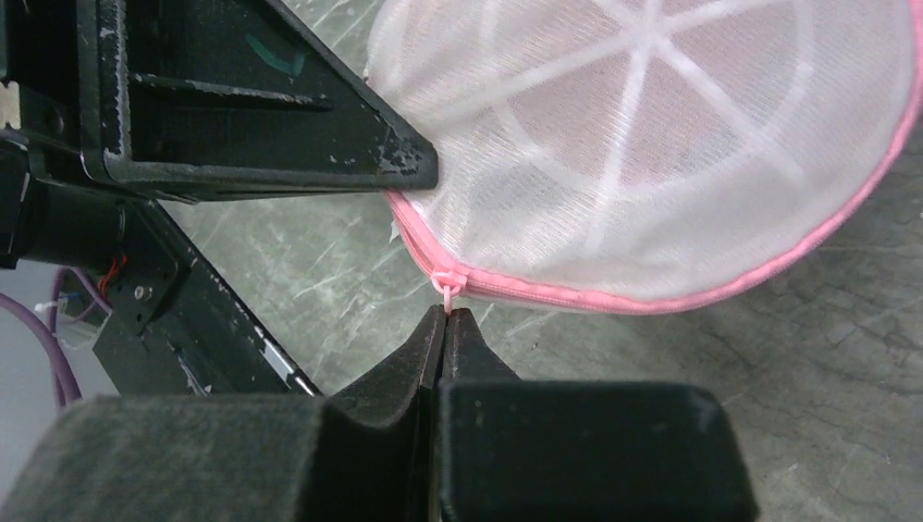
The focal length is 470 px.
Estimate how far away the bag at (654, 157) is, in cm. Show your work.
Real size: about 12.8 cm
Opposite edges: (440, 157), (895, 157)
Apparent size = 895 - 440 = 455 px
Depth = focal length * real size / apparent size = 470 * 12.8 / 455 = 13.2 cm
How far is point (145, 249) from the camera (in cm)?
37.8
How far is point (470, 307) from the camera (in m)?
0.263
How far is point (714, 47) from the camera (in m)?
0.128
